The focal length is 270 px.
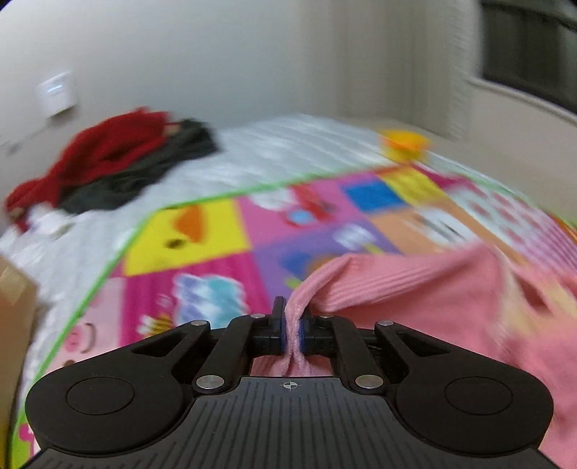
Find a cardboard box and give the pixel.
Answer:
(14, 303)

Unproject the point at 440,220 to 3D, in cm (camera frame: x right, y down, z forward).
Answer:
(25.6, -3.1, 40.6)

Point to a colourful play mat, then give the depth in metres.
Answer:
(202,231), 0.419 metres

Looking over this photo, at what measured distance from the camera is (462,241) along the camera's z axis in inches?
14.17

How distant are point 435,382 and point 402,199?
45.5 cm

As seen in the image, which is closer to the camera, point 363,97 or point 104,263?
point 104,263

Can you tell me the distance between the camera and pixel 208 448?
3.9cm

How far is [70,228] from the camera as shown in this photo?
50.4 centimetres

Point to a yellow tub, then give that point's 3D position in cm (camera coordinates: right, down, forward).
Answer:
(404,143), at (28.2, -23.4, 58.8)

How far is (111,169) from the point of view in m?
0.632

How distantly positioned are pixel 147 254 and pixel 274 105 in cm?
105.6

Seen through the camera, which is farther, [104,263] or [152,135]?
[152,135]

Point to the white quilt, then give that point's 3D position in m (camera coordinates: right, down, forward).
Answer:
(289, 144), at (0.001, -0.284, 0.783)

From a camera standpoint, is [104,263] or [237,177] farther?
[237,177]

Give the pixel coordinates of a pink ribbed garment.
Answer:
[433,310]

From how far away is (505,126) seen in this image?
38.40 inches

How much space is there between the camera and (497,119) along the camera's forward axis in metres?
0.999

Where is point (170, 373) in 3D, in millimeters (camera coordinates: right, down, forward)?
(-31, 36, 60)

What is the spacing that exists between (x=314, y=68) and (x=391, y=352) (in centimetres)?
135.6

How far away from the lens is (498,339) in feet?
0.560

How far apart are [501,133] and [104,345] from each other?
1.691 meters

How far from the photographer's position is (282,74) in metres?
1.120
